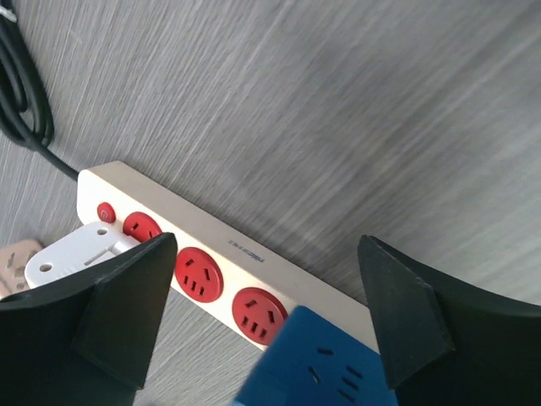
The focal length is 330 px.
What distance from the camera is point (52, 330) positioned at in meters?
0.066

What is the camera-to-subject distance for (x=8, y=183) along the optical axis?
333mm

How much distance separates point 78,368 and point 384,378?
0.408 ft

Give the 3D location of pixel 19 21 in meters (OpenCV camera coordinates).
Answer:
(-0.194, -0.139, 0.253)

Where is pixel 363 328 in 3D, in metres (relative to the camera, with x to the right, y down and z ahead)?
(0.047, 0.065, 0.171)

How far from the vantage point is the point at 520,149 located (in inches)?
5.32

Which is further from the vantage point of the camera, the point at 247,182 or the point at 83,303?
the point at 247,182

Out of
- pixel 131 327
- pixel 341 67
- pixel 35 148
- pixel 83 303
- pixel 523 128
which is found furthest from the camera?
pixel 35 148

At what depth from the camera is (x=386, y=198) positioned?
16.6 centimetres

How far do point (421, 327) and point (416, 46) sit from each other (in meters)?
0.116

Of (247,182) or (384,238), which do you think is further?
(247,182)

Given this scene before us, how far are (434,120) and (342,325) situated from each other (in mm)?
108

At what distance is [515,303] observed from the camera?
7.2 cm

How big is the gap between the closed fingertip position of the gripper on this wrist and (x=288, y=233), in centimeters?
5.0

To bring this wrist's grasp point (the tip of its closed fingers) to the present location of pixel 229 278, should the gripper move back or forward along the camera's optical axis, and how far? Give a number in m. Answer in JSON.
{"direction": "forward", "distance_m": 0.040}

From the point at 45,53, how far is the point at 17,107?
0.051 m

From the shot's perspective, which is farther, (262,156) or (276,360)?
(262,156)

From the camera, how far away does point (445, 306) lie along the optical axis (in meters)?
0.074

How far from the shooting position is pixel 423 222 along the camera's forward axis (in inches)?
6.35

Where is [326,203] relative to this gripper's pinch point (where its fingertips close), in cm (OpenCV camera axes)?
(3.3, -1.8, 3.2)

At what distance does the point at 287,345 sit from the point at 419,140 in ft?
0.362

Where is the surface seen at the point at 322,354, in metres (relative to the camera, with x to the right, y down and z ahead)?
(0.023, 0.068, 0.147)

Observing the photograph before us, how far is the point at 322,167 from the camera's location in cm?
17.6

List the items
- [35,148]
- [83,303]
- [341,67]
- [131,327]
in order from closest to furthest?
[83,303] → [131,327] → [341,67] → [35,148]

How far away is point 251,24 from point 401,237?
0.134 m

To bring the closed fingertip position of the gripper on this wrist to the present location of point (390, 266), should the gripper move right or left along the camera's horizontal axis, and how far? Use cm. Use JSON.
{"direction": "right", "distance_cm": 4.2}

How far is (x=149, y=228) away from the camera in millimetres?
206
